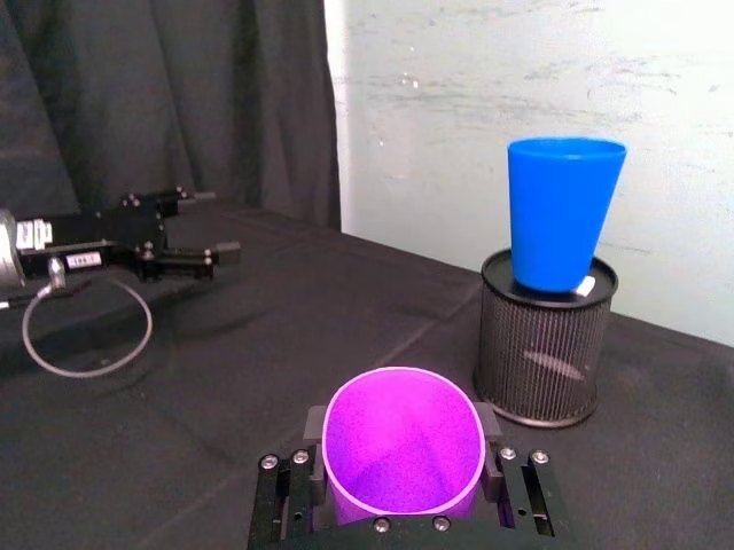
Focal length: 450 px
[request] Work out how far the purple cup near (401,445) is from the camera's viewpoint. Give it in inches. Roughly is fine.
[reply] 7 in
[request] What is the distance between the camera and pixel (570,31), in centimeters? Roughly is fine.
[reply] 63 cm
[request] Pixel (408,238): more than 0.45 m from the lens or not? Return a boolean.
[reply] true
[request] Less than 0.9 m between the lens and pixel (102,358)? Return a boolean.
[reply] true
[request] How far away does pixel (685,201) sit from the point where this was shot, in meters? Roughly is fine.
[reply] 0.61 m
